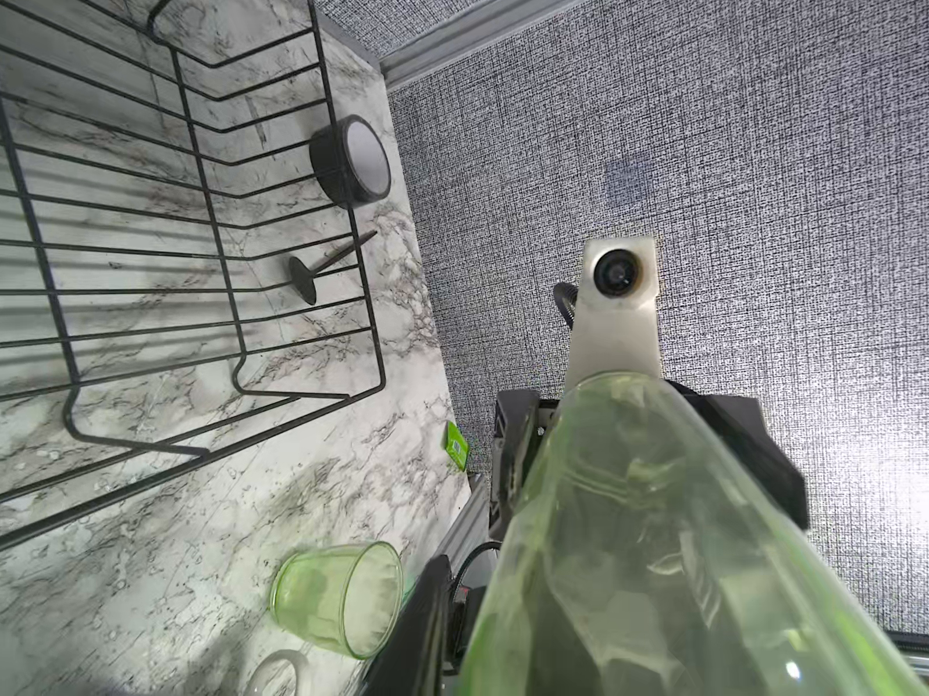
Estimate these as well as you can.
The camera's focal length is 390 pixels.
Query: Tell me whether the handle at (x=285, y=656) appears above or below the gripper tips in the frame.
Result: Below.
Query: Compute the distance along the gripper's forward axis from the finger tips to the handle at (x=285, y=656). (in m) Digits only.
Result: 0.108
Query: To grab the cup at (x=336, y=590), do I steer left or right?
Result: left
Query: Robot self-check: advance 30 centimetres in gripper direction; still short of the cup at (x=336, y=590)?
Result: Nope.
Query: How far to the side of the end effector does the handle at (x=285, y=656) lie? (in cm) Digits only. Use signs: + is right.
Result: -14.6
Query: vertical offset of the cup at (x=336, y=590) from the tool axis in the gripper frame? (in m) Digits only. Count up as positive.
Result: -0.205
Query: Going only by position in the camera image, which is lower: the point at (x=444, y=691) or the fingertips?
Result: The point at (x=444, y=691).
